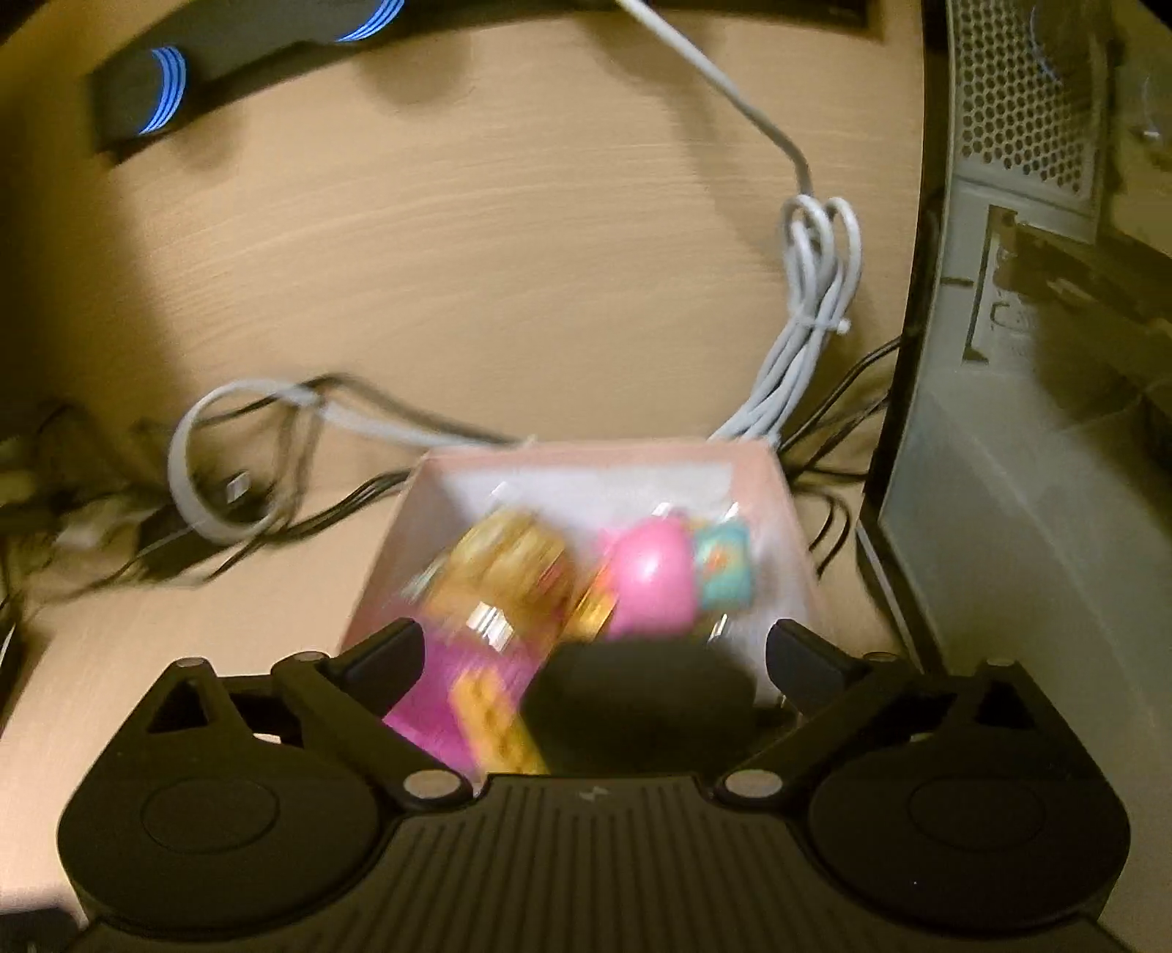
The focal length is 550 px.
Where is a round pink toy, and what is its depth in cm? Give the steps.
Pixel: (649, 570)
Endpoints: (605, 580), (695, 573)
Span in the image = √((695 - 605)² + (580 - 573)²) = 90 px
Physical span ≈ 3.8 cm
Distance = focal length × physical span / span in the image = 550 × 3.8 / 90 = 23.2 cm
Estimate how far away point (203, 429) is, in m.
0.358
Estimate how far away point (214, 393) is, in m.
0.300
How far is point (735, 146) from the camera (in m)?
0.238
